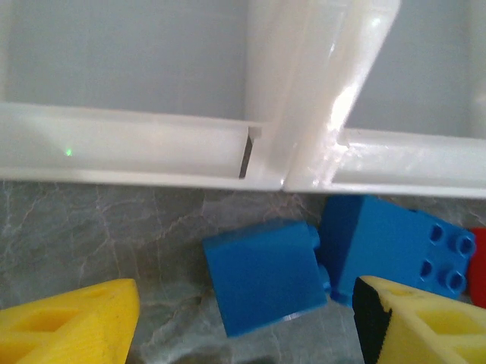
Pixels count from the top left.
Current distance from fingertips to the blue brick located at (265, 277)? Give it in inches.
0.6
